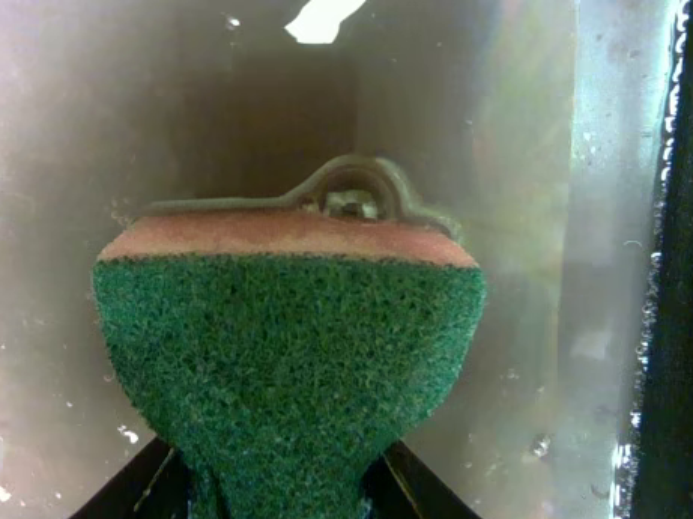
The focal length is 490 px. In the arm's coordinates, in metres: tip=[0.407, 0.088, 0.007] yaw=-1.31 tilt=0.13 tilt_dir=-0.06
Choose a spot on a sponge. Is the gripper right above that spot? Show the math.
Sponge: at (290, 316)
Where the gripper would land: (274, 448)
Gap right in the picture ≈ 0.001 m
Gap up in the picture ≈ 0.035 m
Picture right, in the arm's axes = (cos(yaw), sin(yaw)) = (cos(-1.31), sin(-1.31)) = (0.258, -0.966)
Picture up, in the arm's axes = (-sin(yaw), cos(yaw)) = (0.966, 0.258)
Move = gap right · picture right + gap up · picture up = 0.001 · (0.258, -0.966) + 0.035 · (0.966, 0.258) = (0.034, 0.008) m
New position = tip + move = (0.407, 0.088) + (0.034, 0.008) = (0.441, 0.096) m
Distance to move = √(0.034² + 0.008²) = 0.035 m
Lined up (within 0.02 m)? 0.035 ≥ 0.02, so no
